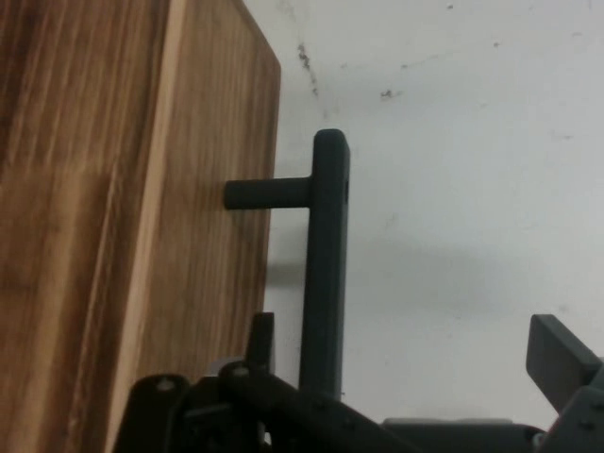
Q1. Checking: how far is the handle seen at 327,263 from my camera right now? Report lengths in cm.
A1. About 23.0cm

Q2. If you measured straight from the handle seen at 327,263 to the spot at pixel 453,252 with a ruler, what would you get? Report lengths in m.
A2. About 0.091m

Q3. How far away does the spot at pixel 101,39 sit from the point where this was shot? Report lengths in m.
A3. About 0.211m

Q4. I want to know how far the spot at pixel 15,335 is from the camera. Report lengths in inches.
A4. About 7.2in

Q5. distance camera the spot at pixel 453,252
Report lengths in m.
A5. About 0.291m

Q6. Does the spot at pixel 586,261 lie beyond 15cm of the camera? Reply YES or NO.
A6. YES

